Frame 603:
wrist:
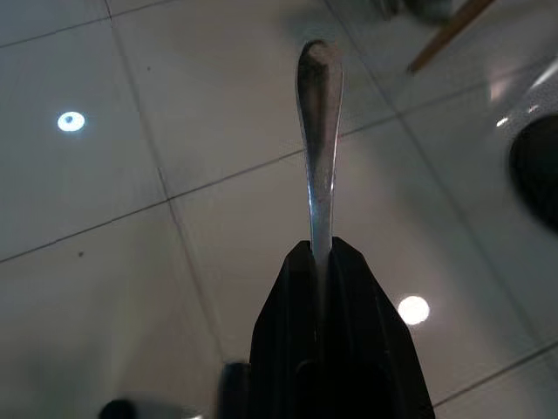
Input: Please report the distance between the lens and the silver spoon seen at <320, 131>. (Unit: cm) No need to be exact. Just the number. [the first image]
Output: 10
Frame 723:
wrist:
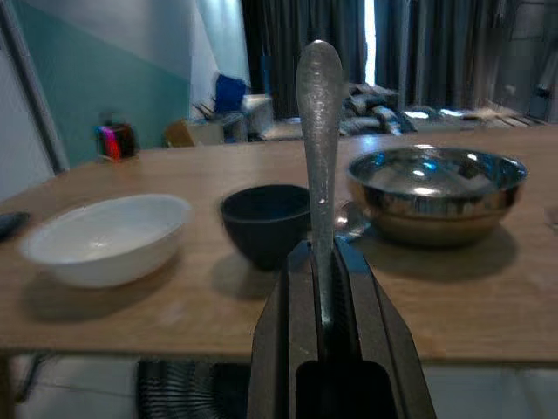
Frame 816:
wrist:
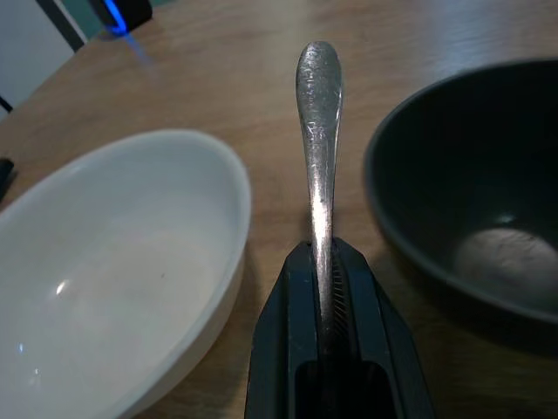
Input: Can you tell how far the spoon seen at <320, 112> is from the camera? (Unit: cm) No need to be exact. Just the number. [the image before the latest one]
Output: 11
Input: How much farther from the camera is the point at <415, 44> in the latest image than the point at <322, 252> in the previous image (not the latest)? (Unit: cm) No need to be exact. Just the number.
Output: 15
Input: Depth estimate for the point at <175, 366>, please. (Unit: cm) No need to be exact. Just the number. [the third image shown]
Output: 9
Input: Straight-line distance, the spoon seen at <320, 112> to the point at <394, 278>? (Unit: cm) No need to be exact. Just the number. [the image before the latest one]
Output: 23
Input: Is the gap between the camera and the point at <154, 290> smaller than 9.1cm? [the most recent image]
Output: no
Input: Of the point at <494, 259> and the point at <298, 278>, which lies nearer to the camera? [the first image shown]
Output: point at <298, 278>
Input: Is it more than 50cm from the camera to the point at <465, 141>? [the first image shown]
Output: yes
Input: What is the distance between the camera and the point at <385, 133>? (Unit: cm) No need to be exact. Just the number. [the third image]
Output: 11
